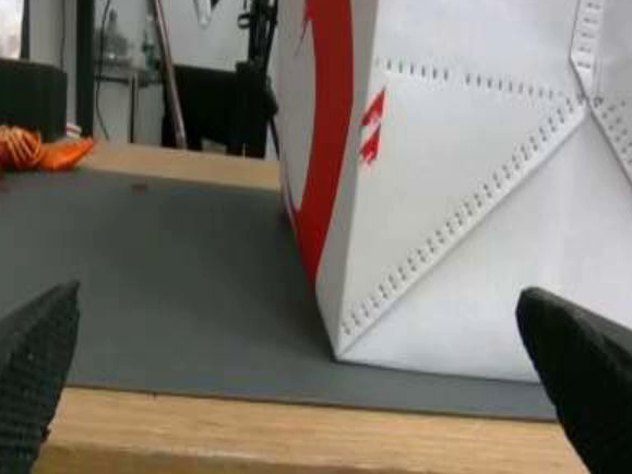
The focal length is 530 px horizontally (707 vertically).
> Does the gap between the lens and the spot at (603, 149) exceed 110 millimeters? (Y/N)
Y.
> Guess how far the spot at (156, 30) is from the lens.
254.5 centimeters.
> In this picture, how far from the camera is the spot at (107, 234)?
34.6 centimeters.
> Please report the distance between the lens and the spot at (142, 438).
15.7 centimeters.
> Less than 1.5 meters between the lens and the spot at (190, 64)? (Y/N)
N.
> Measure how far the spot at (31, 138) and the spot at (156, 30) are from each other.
222.1 centimeters.
